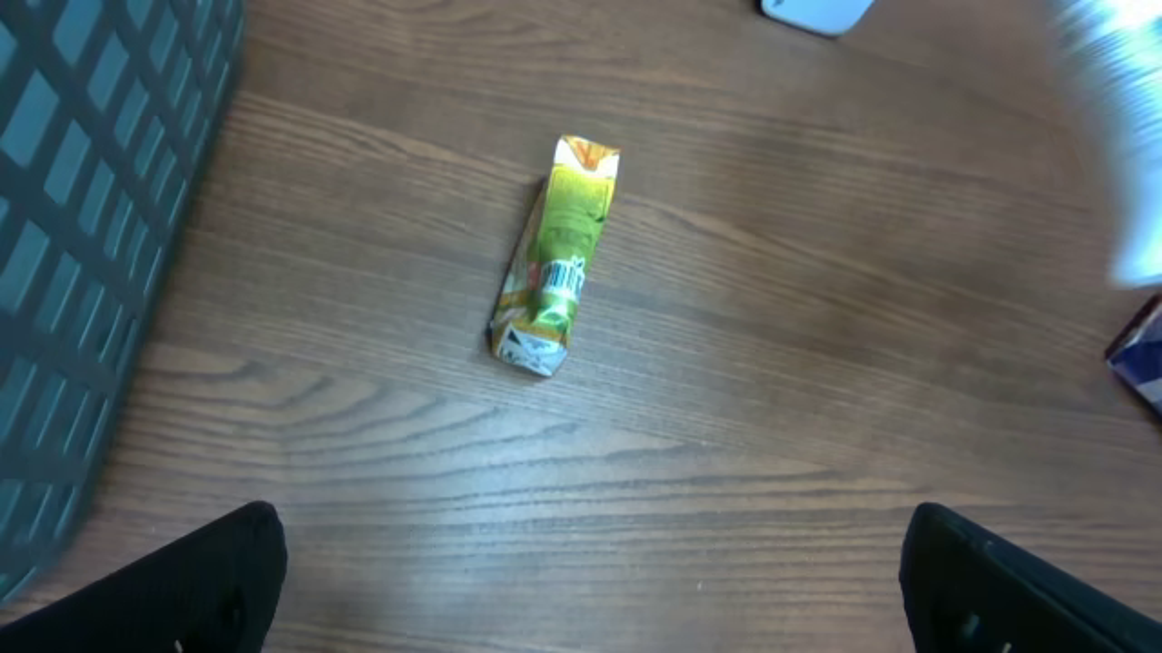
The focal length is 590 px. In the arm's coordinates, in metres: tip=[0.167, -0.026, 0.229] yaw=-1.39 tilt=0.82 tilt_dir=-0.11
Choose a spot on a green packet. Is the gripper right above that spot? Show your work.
Green packet: pixel (534, 314)
Spot straight below the gripper: (448, 525)
Gap right in the image ≈ 0.032 m
Gap up in the image ≈ 0.106 m
Image right, in the arm's axes = (cos(yaw), sin(yaw)) = (cos(-1.39), sin(-1.39)) = (0.180, -0.984)
Image up, in the arm's axes = (-sin(yaw), cos(yaw)) = (0.984, 0.180)
Move = gap right × image right + gap up × image up = 0.032 × (0.180, -0.984) + 0.106 × (0.984, 0.180) = (0.110, -0.012) m
Goal = tip + move = (0.167, -0.026) + (0.110, -0.012) = (0.277, -0.038) m
Distance to move = √(0.110² + (-0.012)²) = 0.111 m
Lined up (within 0.02 m)? 0.111 ≥ 0.02, so no
